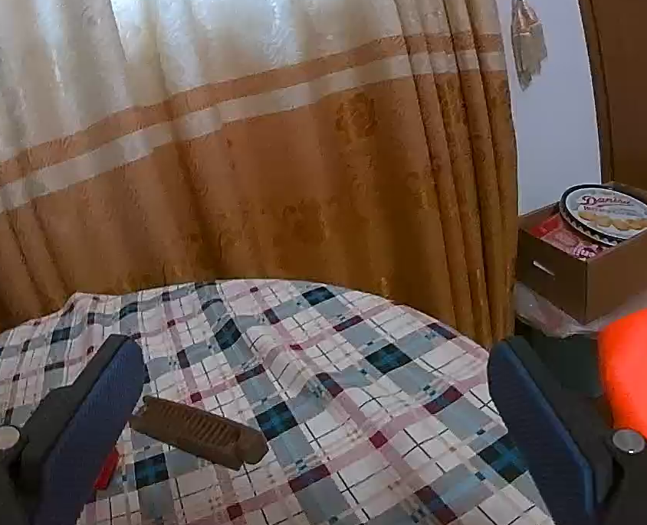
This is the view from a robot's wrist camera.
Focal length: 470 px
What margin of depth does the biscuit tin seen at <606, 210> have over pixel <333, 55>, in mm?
189
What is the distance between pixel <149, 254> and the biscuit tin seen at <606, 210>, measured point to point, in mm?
921
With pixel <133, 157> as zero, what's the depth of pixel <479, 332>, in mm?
345
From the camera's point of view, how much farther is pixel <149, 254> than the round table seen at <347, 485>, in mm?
398
